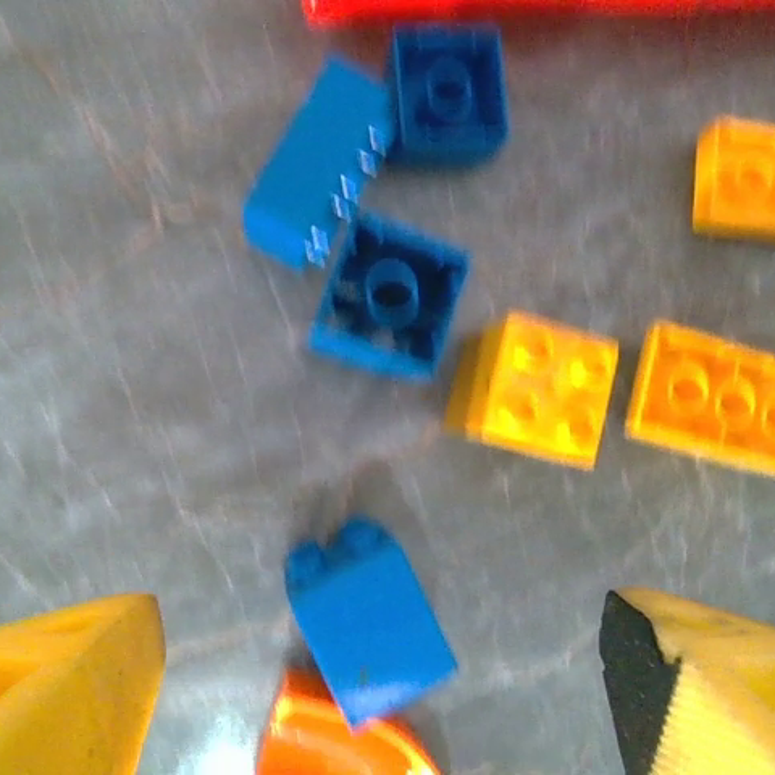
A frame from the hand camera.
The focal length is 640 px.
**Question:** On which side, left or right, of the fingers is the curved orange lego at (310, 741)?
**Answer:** Pretty sure it's left.

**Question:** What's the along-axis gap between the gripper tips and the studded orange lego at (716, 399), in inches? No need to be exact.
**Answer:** About 4 inches.

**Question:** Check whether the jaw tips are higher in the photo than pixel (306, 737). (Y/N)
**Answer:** Y.

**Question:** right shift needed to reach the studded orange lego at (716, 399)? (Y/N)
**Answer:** Y

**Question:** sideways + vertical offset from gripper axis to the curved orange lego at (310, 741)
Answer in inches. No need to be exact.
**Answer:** The gripper should go 1 inch to the left and 4 inches down.

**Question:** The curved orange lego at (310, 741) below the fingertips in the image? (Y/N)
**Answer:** Y.

